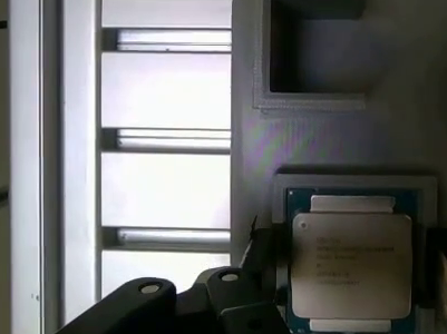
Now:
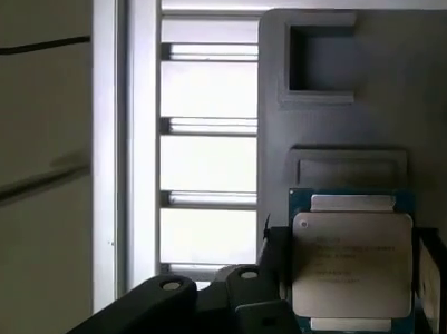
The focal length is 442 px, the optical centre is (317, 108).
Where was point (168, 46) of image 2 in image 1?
[115, 32]
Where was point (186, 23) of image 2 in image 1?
[136, 2]
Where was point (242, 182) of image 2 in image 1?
[210, 215]
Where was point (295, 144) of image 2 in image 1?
[283, 165]
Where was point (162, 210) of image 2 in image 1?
[104, 253]
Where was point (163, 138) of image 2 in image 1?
[105, 156]
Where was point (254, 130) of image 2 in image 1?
[227, 145]
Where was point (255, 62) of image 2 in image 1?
[228, 54]
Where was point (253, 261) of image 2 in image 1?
hidden
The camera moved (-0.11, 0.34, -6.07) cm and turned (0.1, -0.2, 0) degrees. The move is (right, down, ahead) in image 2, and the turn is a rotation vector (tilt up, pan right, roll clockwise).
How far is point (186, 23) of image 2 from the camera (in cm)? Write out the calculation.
Same point in image 1: (136, 2)
Lens distortion: small
Without the rotation = (136, 2) rotated by (-0.1, 0.2, 0) degrees = (138, 3)
Shift in x = 138 − 186 = -48 px
Pixels from centre = 138 − 317 = -179 px
Depth = (focal length × move right − pixels from centre × move ahead) / shift = (442 × (-0.11) − (-179) × (-6.07)) / (-48) = (-48.62 − 1086.53) / (-48) = -1135.15 / (-48) = 23.6 cm
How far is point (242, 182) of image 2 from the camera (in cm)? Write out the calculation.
Same point in image 1: (210, 215)
Lens distortion: small
Without the rotation = (210, 215) rotated by (-0.1, 0.2, 0) degrees = (212, 216)
Shift in y = 216 − 182 = 34 px
Pixels from centre = 216 − 108 = 108 px
Depth = (focal length × move down − pixels from centre × move ahead) / shift = (442 × 0.34 − 108 × (-6.07)) / 34 = (150.28 − (-655.56)) / 34 = 805.84 / 34 = 23.7 cm
